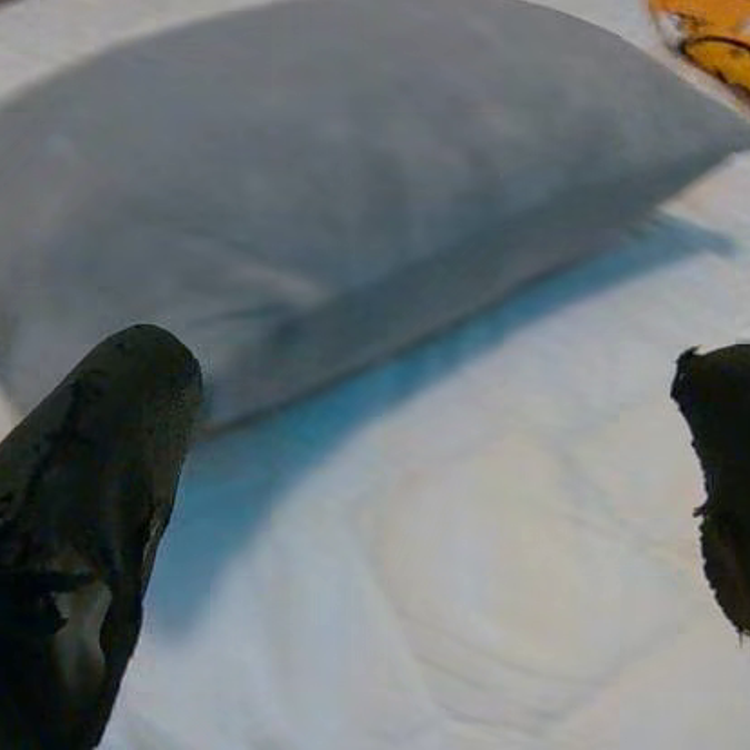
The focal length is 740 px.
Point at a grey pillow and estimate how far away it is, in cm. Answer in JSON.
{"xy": [332, 153], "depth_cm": 28.2}
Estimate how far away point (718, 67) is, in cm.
69.0
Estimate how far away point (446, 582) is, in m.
0.30
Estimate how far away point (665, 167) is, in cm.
38.9
